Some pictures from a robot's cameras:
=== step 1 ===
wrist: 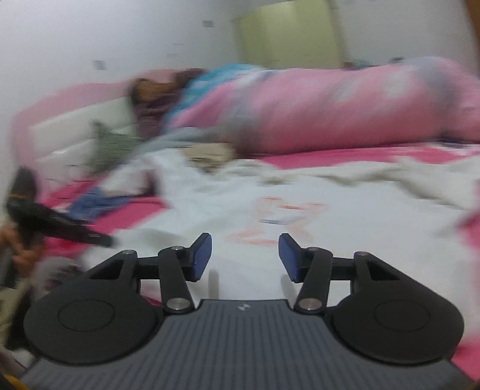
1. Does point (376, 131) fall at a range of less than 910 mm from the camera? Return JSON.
{"value": true}
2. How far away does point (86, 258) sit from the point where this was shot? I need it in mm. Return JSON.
{"value_mm": 284}
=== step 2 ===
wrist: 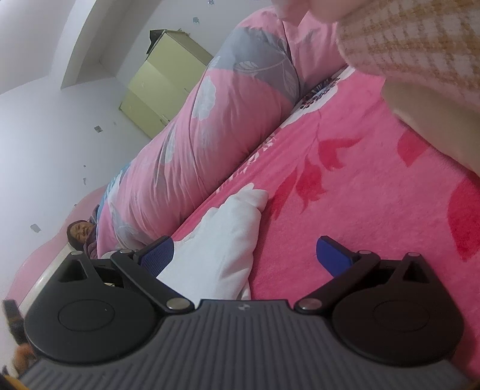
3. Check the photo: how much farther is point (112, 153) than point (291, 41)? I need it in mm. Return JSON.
{"value_mm": 1475}
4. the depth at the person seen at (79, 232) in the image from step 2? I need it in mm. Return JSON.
{"value_mm": 1115}
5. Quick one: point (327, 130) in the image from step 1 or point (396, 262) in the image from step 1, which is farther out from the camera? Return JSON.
{"value": "point (327, 130) in the image from step 1"}
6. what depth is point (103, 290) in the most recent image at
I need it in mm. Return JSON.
{"value_mm": 55}
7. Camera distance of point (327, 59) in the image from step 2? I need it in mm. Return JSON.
{"value_mm": 442}
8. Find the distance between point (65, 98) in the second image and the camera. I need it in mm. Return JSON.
{"value_mm": 1710}
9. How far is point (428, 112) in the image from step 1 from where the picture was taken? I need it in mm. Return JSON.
{"value_mm": 434}
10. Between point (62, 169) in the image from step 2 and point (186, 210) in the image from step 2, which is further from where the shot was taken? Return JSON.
{"value": "point (62, 169) in the image from step 2"}
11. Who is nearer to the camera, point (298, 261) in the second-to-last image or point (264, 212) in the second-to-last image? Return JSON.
{"value": "point (298, 261) in the second-to-last image"}
